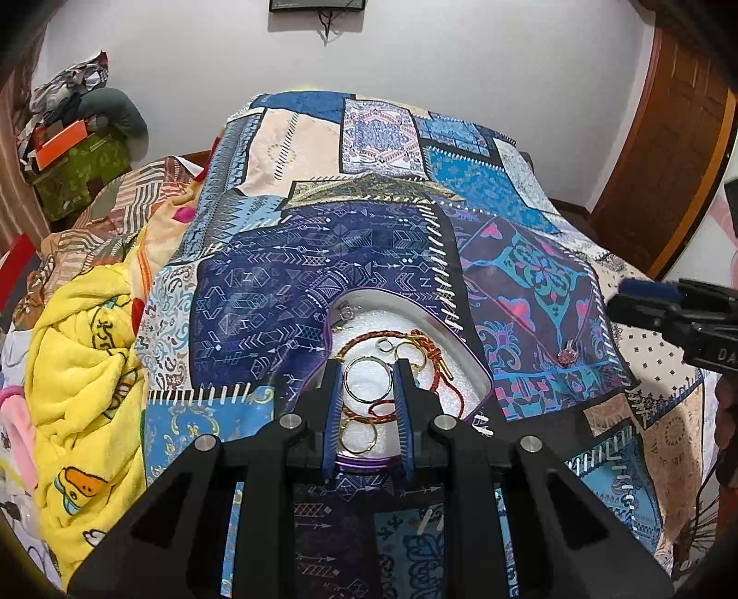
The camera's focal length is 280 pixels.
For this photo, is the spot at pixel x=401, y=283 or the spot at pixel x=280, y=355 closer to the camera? the spot at pixel x=280, y=355
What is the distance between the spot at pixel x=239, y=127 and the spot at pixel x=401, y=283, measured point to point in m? approx. 0.472 m
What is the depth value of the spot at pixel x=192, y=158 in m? approx. 0.669 m
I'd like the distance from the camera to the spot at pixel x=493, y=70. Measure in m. approx. 0.993 m
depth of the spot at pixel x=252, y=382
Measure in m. approx. 0.167 m
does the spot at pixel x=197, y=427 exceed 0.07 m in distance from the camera yep
